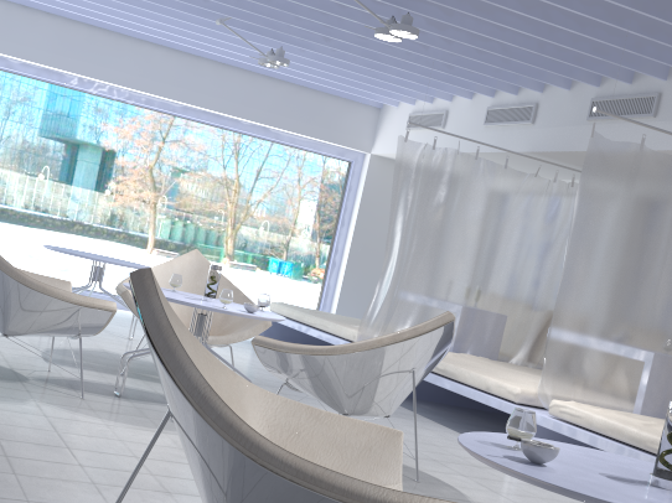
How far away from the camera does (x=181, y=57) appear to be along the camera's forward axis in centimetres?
1019

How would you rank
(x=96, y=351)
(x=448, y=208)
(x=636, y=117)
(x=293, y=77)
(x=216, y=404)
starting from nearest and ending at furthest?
(x=216, y=404) → (x=96, y=351) → (x=636, y=117) → (x=448, y=208) → (x=293, y=77)

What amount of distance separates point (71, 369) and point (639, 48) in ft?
12.4

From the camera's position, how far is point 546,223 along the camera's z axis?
856cm

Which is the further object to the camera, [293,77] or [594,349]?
[293,77]

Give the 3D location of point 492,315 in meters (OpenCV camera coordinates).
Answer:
(1.20, 0.49, 8.46)

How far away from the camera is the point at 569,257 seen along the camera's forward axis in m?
6.01

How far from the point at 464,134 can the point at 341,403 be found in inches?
197

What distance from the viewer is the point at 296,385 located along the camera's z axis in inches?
193

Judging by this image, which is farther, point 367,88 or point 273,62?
point 367,88

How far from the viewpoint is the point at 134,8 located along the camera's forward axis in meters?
8.91

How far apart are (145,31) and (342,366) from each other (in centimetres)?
579

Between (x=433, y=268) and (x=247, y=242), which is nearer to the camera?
(x=433, y=268)

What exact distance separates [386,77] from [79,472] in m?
6.40

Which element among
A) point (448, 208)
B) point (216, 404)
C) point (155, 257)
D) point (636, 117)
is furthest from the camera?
point (155, 257)

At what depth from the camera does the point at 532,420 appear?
243cm

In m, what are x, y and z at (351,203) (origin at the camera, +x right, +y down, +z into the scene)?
(0.15, -0.48, 11.13)

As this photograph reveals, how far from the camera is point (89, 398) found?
5039 mm

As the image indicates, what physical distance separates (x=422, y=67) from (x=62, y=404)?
4.95 metres

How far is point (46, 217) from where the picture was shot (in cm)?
1154

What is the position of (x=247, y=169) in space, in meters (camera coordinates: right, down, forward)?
(-1.00, -0.92, 12.39)

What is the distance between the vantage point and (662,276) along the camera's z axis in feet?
20.6

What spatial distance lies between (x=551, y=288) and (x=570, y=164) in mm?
970
